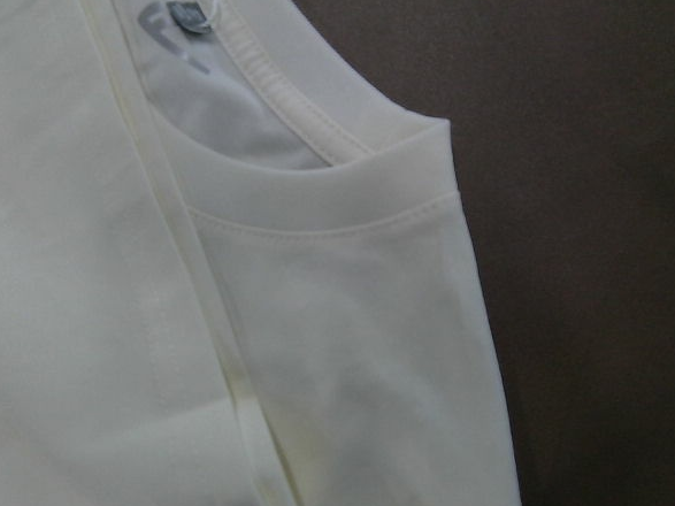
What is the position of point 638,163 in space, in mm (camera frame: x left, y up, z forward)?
(-86, 26, 151)

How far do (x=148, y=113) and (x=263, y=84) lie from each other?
0.140ft

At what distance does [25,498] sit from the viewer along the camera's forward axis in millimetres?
176

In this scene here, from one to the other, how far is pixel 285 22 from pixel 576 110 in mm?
98

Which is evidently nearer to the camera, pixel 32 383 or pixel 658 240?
pixel 658 240

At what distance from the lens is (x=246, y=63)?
0.589ft

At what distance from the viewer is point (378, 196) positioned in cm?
16.4

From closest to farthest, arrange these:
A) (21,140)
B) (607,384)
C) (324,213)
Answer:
(607,384), (324,213), (21,140)

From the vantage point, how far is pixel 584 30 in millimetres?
160

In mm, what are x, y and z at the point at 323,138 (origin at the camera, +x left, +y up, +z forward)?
(4, 37, 170)

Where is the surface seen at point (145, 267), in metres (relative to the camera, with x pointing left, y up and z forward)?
(0.064, -0.005, 0.178)

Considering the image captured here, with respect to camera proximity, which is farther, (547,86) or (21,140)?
(21,140)

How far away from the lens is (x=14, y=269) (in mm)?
189

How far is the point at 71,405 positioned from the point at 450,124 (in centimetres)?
15.1

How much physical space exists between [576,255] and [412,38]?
8.5 cm

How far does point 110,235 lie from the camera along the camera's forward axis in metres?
0.183

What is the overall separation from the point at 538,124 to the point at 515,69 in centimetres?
1.9

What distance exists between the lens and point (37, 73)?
201mm

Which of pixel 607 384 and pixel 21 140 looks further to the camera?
pixel 21 140

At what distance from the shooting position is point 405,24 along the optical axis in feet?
0.562

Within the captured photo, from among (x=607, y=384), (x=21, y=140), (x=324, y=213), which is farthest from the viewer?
(x=21, y=140)

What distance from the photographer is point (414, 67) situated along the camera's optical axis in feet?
0.554

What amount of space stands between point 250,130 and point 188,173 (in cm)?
2.6
